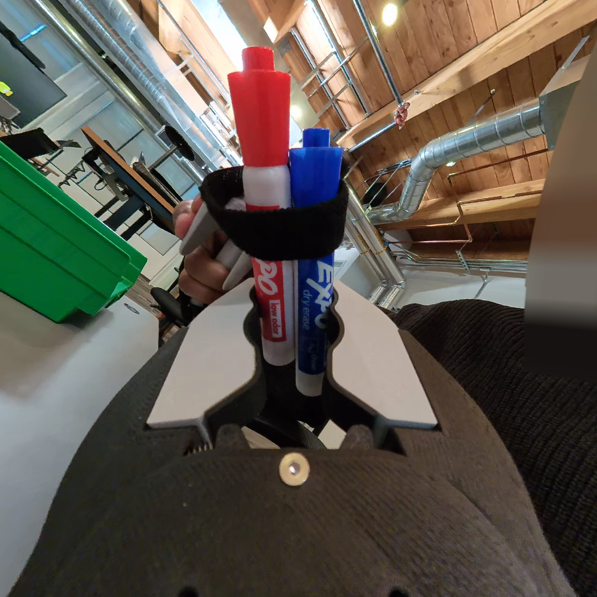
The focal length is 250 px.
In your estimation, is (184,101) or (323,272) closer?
(323,272)

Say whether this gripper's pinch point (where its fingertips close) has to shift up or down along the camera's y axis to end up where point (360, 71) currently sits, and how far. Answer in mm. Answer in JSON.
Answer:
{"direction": "up", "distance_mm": 2292}

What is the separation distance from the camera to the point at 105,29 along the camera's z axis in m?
3.774

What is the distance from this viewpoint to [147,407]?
65 millimetres

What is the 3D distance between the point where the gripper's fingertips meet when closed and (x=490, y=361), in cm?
25.2

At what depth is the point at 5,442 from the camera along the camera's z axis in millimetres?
133

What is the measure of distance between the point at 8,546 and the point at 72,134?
7.266 meters

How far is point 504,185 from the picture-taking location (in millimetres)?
2442

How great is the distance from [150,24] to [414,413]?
592.3cm

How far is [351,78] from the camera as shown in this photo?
256.5 cm

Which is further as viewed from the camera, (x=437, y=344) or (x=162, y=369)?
(x=437, y=344)

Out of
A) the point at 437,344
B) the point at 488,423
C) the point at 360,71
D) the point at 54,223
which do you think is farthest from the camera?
the point at 360,71

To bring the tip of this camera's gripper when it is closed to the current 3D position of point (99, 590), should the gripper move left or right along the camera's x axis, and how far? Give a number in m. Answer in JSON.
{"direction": "left", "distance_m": 0.027}

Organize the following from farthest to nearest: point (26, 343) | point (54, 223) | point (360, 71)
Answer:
point (360, 71), point (54, 223), point (26, 343)

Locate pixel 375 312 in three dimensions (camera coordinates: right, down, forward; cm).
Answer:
(3.1, 0.6, 10.1)

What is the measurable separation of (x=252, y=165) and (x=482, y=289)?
10.808ft

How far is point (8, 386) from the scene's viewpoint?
0.536ft

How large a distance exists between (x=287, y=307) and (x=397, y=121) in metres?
2.569

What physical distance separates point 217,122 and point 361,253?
11.046 feet

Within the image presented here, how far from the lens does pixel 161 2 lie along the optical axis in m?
3.072

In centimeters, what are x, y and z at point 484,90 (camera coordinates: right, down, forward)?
(150.1, -168.2, 202.0)

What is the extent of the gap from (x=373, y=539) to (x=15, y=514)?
164 millimetres

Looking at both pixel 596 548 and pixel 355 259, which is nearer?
pixel 596 548

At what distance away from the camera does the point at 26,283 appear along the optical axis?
0.823ft

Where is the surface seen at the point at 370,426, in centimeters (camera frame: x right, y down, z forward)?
(1.9, 3.3, 6.5)

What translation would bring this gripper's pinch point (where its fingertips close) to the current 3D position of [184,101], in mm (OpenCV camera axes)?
(-1785, -3082, 3792)

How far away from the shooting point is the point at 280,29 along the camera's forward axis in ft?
7.617
